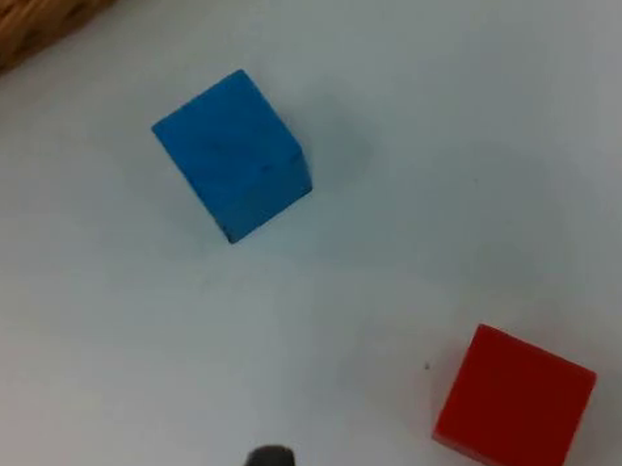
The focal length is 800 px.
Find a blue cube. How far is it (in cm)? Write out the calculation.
Location: (230, 143)
Edges: (198, 97), (277, 212)
Size in pixels = sqrt((277 - 198)**2 + (212 - 97)**2) = 140 px
Physical size ~ 6.4 cm
Distance from the camera = focal length * physical size / size in pixels = 800 * 6.4 / 140 = 36.6 cm
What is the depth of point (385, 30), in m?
0.413
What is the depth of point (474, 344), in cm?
31.8
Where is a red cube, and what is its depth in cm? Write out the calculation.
Location: (518, 399)
Edges: (455, 381), (573, 433)
Size in pixels = sqrt((573 - 455)**2 + (433 - 381)**2) = 129 px
Physical size ~ 4.8 cm
Distance from the camera = focal length * physical size / size in pixels = 800 * 4.8 / 129 = 29.8 cm
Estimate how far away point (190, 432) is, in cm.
36.7
